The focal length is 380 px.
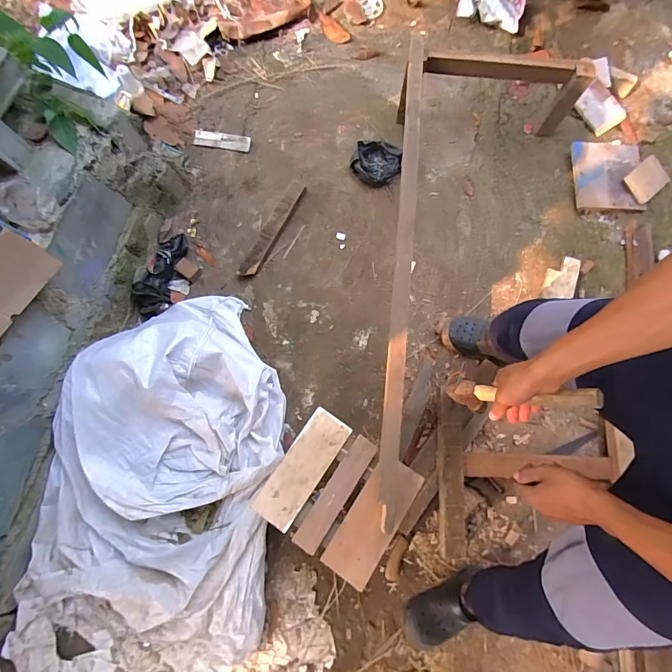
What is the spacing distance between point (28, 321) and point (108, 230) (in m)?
0.333

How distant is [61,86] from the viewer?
965 mm

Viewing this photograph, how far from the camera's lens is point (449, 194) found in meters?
1.329

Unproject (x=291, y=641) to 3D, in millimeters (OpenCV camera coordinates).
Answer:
(-124, 848, 1047)

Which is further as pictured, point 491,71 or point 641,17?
point 641,17

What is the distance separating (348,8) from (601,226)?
4.081 ft

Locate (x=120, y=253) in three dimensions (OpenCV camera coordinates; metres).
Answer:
(-0.642, -0.247, 1.125)

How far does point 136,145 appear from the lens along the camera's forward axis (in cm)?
106.7

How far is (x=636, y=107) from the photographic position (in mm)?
1493

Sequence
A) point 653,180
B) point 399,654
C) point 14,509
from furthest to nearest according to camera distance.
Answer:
point 653,180
point 399,654
point 14,509

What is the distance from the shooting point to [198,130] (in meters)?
1.334

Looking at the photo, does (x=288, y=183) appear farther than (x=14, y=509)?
Yes

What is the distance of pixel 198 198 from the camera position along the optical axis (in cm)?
130.3

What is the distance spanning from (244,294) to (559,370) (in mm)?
973

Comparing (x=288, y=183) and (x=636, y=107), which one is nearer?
(x=288, y=183)

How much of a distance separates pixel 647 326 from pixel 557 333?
0.216 metres

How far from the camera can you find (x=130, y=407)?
1027 millimetres

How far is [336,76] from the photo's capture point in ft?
4.616

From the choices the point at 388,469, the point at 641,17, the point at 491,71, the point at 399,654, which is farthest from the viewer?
the point at 641,17

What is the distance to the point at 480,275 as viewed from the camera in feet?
4.219

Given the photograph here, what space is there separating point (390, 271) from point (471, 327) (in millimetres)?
321

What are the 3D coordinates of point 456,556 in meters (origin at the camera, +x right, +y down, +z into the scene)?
(0.317, 0.579, 0.991)

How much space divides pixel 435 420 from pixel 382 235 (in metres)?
0.633
